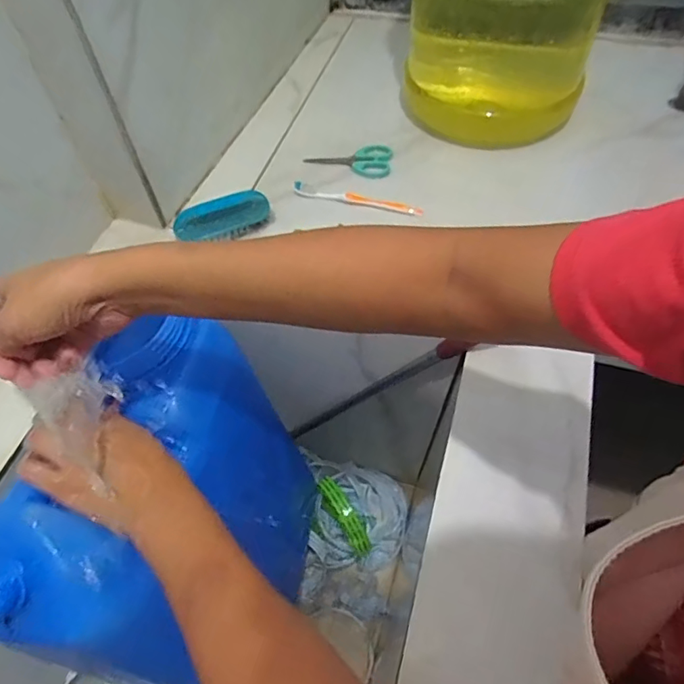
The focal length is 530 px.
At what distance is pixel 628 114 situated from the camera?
794mm

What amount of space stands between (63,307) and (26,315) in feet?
0.071

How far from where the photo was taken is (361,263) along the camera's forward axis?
0.328m

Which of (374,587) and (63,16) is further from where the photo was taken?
(374,587)

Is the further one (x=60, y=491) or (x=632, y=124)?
(x=632, y=124)

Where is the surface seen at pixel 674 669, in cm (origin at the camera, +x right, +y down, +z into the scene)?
(16.2, 15.9, 25.6)

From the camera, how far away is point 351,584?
80.6 centimetres

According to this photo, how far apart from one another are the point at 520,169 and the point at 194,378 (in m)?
0.572

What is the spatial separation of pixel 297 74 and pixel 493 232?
68.9 centimetres

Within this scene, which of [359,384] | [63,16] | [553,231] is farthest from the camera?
[359,384]

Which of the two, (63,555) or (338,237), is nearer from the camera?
(338,237)

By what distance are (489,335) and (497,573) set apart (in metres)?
0.245

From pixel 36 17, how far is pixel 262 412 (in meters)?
0.449

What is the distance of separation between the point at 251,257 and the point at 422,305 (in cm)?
11.3

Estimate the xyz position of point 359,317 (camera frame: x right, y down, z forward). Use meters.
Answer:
(0.011, -0.016, 0.350)

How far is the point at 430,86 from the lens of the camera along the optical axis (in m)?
0.833

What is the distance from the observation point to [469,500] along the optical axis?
490mm

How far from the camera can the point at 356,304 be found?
1.128ft

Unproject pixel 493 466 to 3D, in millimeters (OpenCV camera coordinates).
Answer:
(142, 116, 494)

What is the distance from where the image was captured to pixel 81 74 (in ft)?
1.721

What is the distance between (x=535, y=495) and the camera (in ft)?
1.563

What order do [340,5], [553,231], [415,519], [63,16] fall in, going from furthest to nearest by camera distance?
1. [340,5]
2. [415,519]
3. [63,16]
4. [553,231]

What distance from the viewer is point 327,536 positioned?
836mm
